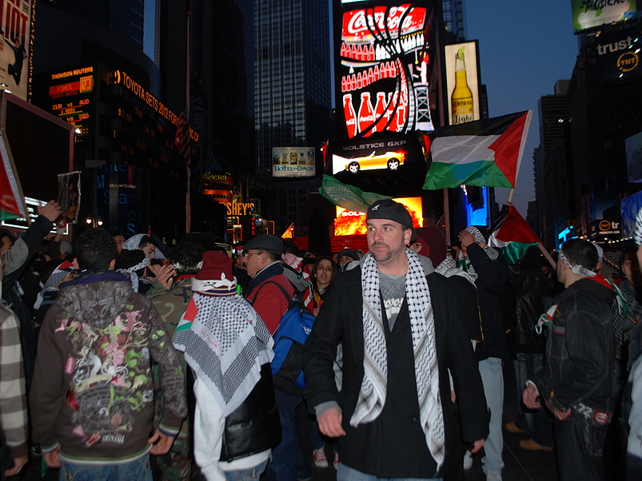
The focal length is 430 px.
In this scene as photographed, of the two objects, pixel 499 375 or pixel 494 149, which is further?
pixel 494 149

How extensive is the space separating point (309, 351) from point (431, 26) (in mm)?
37377

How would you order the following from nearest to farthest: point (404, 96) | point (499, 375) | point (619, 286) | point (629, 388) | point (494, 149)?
1. point (629, 388)
2. point (499, 375)
3. point (619, 286)
4. point (494, 149)
5. point (404, 96)

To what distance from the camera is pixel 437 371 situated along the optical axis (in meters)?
2.74

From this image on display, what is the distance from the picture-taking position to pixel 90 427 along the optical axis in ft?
8.81

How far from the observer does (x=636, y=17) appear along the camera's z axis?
57.2 meters

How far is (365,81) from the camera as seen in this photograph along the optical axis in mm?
34187

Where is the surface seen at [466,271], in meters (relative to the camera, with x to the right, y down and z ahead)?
(1.82, 0.39, 5.47)

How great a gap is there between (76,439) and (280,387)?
4.82ft

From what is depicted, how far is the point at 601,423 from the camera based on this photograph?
3.37 metres

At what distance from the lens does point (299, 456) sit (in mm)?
4749

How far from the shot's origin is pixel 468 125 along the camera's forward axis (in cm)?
730

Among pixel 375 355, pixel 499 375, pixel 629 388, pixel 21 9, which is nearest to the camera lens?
pixel 629 388

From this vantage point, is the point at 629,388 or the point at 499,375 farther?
the point at 499,375

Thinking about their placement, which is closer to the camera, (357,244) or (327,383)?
(327,383)

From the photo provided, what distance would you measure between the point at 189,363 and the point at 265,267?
155 cm

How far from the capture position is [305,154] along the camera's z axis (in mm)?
61675

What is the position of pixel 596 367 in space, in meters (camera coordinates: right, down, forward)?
(2.07, 0.95, 3.31)

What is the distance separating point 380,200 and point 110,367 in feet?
7.17

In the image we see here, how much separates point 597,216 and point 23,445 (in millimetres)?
67642

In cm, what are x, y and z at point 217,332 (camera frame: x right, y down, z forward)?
(-73, 65, 301)

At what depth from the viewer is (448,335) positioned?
2.88 meters

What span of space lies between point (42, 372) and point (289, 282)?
80.7 inches
